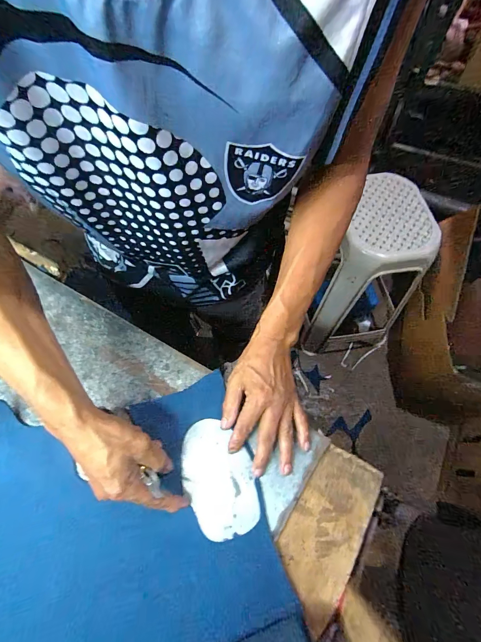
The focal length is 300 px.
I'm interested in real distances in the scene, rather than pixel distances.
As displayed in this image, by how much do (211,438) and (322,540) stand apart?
168mm

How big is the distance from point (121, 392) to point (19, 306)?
6.60 inches

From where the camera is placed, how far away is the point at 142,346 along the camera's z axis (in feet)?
1.410

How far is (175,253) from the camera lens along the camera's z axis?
373 mm

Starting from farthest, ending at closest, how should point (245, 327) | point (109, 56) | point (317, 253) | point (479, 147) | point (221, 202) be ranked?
1. point (479, 147)
2. point (245, 327)
3. point (317, 253)
4. point (221, 202)
5. point (109, 56)

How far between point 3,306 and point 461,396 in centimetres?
133.8

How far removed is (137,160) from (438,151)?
1431 mm

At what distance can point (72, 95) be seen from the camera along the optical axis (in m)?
0.210

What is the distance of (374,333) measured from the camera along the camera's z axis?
1326 mm

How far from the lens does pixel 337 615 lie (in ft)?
1.055

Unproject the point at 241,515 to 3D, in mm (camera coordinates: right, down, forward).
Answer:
(1, 226, 355)

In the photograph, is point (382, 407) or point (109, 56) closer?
point (109, 56)

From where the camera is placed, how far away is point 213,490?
36.7 cm

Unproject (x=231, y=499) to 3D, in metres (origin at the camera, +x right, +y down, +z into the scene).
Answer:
(-0.011, 0.212, 0.362)

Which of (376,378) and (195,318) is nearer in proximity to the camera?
(195,318)

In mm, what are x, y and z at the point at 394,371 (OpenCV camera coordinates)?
(646, 209, 1275)

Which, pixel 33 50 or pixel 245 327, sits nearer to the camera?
pixel 33 50

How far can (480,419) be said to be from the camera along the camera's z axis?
102.1 centimetres

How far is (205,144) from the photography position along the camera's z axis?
24.4 cm

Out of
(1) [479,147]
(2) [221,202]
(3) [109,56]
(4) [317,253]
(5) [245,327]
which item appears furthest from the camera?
(1) [479,147]

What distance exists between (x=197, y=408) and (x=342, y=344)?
3.566ft

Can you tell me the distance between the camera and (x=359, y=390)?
130.0 cm

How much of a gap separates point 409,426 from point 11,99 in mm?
1390
